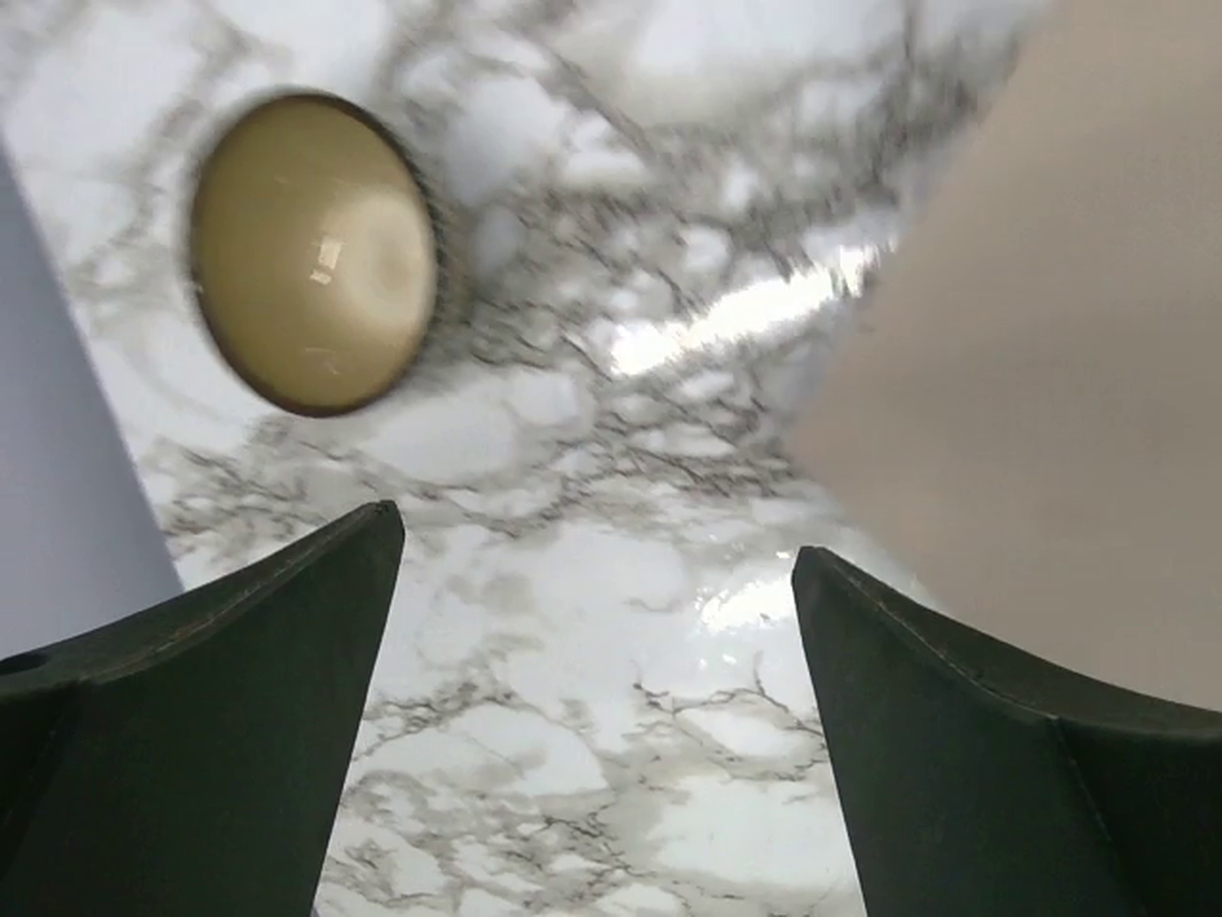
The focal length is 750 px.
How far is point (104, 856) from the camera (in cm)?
6.9
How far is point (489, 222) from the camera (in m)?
0.300
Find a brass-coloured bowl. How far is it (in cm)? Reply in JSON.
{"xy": [316, 253], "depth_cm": 30.8}
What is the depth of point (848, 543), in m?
0.280
